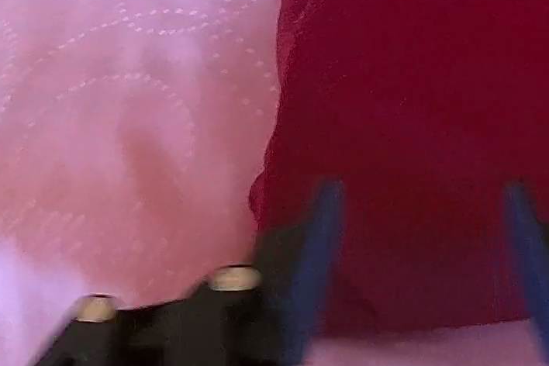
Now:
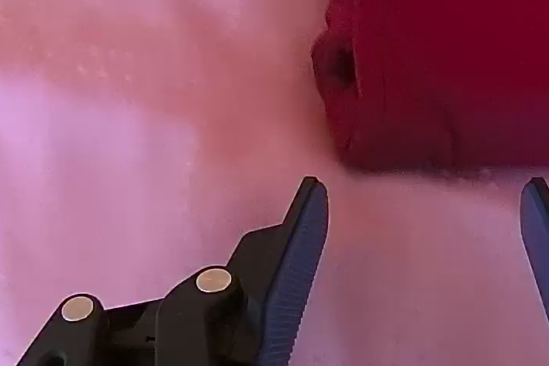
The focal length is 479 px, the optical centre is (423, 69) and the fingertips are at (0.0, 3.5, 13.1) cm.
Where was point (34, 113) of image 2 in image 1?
[8, 277]
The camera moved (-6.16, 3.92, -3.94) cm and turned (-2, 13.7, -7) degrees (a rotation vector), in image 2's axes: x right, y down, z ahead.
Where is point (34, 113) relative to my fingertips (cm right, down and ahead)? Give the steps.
Match in image 1: (8, 277)
Lens distortion: too large to triangulate
Depth by eye ~ 12.2 cm
Right of the camera ~ -13.2 cm
Down from the camera ~ 1.5 cm
From the fingertips = (right, down, depth) - fingertips = (-13.2, 1.5, 12.2) - (0.0, 3.5, 13.1) = (-13.2, -2.0, -0.9) cm
If I closed now, would that point be between the fingertips? no
